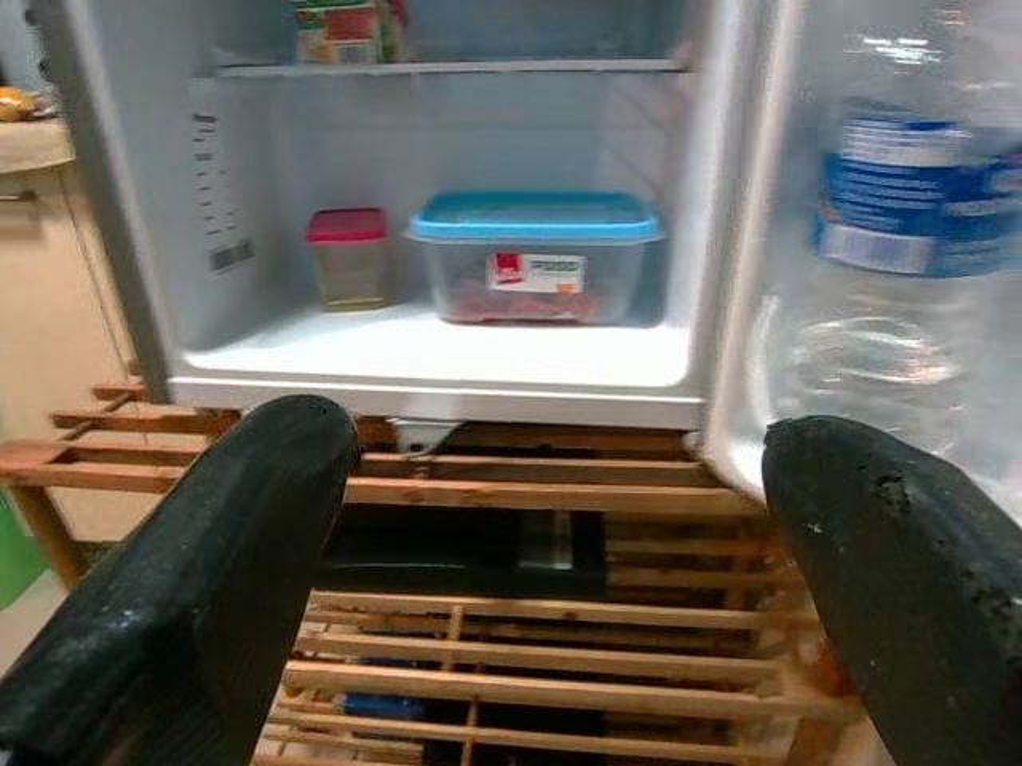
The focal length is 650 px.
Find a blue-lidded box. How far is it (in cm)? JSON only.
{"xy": [513, 256], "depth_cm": 47.7}
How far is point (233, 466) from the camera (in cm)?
7.0
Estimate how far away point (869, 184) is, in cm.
19.7
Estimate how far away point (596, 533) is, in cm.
56.5
